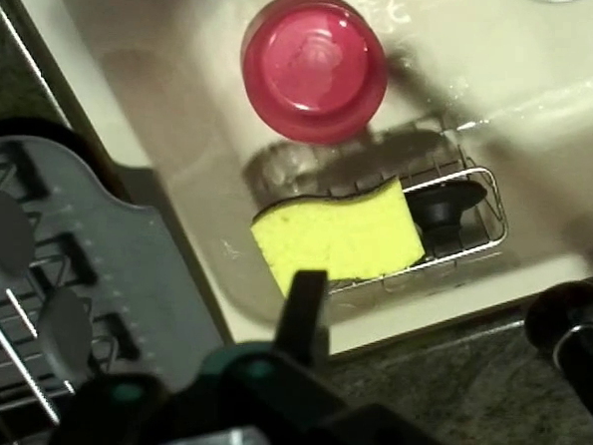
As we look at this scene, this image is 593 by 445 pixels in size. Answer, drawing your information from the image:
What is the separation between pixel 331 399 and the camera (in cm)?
10.5

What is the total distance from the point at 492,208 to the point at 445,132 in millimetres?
130

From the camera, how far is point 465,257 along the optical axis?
0.567 m

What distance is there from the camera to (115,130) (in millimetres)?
499

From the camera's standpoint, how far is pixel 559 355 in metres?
0.254

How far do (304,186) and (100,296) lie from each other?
0.884 feet

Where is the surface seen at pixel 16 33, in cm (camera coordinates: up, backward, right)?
(10.8, -44.3, -15.9)

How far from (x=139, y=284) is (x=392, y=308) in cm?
19.0

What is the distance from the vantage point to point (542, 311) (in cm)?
26.3

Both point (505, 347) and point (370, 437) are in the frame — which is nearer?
point (370, 437)

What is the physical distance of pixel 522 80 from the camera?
0.653 m

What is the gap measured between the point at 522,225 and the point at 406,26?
20.6 centimetres

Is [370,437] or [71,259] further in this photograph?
[71,259]

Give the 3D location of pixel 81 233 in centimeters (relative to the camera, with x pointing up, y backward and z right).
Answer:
(-0.7, -46.1, -12.9)

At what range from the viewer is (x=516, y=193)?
0.622 meters

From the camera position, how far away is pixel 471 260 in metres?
0.565

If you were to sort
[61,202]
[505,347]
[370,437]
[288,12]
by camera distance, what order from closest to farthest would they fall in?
[370,437], [61,202], [505,347], [288,12]

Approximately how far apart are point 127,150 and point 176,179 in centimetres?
5.0

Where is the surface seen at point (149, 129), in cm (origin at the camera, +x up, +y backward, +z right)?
(6.5, -53.0, -10.1)

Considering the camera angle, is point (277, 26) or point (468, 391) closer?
point (468, 391)

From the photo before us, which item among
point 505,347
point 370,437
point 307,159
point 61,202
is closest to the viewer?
point 370,437

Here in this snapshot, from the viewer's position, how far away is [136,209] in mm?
454

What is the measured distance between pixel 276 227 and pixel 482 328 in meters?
0.167
